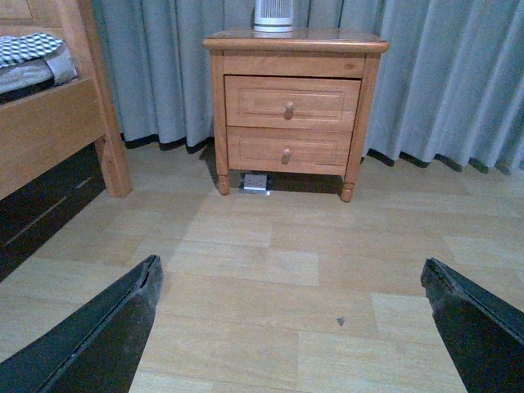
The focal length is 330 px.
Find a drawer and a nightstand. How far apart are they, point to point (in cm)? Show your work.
Drawer: pixel (259, 101), depth ~ 89.4 cm
Nightstand: pixel (293, 92), depth ~ 87.5 cm
Offset across the image ~ 9.5 cm
Depth offset = 89.4 - 87.5 = 1.9 cm
Distance = sqrt(offset across the image**2 + depth offset**2) = sqrt(9.5**2 + 1.9**2) = 9.7 cm
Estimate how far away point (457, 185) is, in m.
1.204
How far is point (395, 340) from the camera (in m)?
0.653
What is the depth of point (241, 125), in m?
0.932
